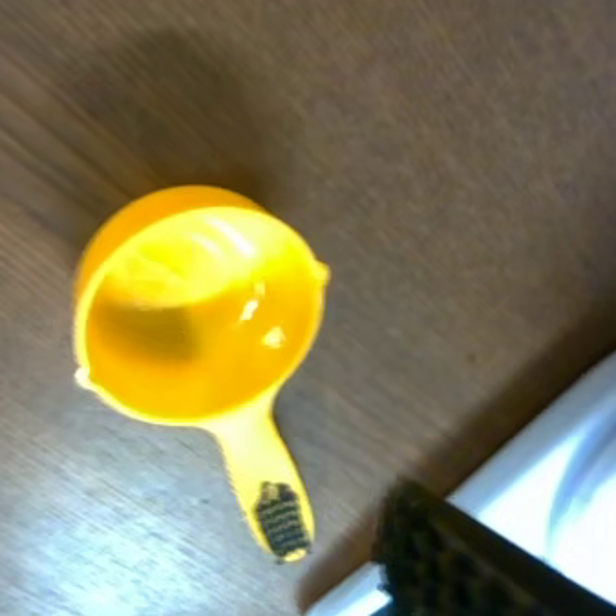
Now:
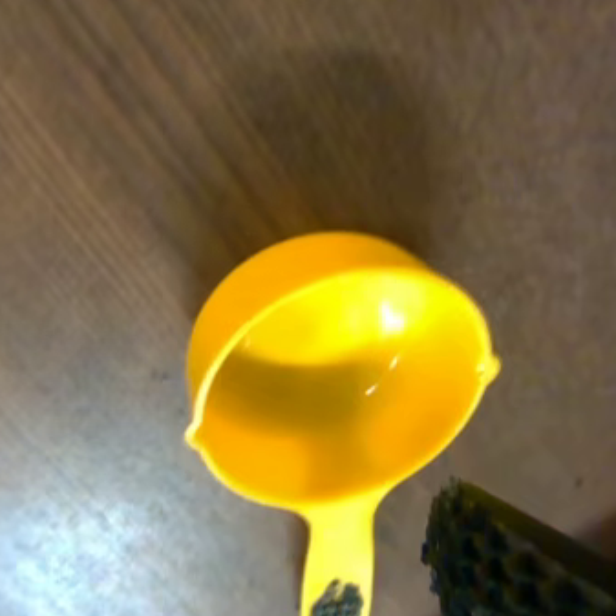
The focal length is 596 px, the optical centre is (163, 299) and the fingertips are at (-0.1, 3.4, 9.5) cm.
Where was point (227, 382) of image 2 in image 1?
[110, 329]
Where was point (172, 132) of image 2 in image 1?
[21, 135]
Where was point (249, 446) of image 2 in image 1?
[146, 380]
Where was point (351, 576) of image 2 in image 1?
[278, 476]
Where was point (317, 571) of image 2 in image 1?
[242, 476]
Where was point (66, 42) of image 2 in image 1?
out of view
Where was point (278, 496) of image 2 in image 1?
[180, 416]
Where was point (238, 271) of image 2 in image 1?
[94, 238]
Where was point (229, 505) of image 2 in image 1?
[161, 436]
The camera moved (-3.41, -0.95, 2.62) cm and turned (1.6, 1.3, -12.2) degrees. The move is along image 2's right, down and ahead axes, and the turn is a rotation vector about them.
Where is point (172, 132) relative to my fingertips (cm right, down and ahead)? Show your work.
Match in image 1: (21, 135)
Lens distortion: small
With the camera's turn undone = (21, 135) rotated by (-1.6, -1.3, 12.2) degrees = (44, 124)
Parallax in x = 44 - 172 = -128 px
Pixels from centre = 44 - 163 = -119 px
Depth = (focal length · move right - pixels from centre · move ahead) / parallax = (596 · (-3.41) - (-119) · 2.62) / (-128) = (-2032.36 - (-311.78)) / (-128) = -1720.58 / (-128) = 13.4 cm
Right of the camera = (x - centre x) · depth / focal length = (172 - 163) · 13.4 / 596 = 0.2 cm
Down from the camera = (y - centre y) · depth / focal length = (132 - 299) · 13.4 / 596 = -3.8 cm
Offset = (right, down, depth) - fingertips = (0.2, -3.8, 13.4) - (-0.1, 3.4, 9.5) = (0.3, -7.2, 3.9) cm
If I closed now, would that point be between the fingertips? no
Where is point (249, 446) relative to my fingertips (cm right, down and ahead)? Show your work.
Match in image 1: (146, 380)
Lens distortion: small
With the camera's turn undone = (146, 380) rotated by (-1.6, -1.3, 12.2) degrees = (114, 390)
Parallax in x = 114 - 249 = -135 px
Pixels from centre = 114 - 163 = -49 px
Depth = (focal length · move right - pixels from centre · move ahead) / parallax = (596 · (-3.41) - (-49) · 2.62) / (-135) = (-2032.36 - (-128.38)) / (-135) = -1903.98 / (-135) = 14.1 cm
Right of the camera = (x - centre x) · depth / focal length = (249 - 163) · 14.1 / 596 = 2.0 cm
Down from the camera = (y - centre y) · depth / focal length = (446 - 299) · 14.1 / 596 = 3.5 cm
Offset = (right, down, depth) - fingertips = (2.0, 3.5, 14.1) - (-0.1, 3.4, 9.5) = (2.1, 0.1, 4.6) cm
If I closed now, would that point be between the fingertips? no
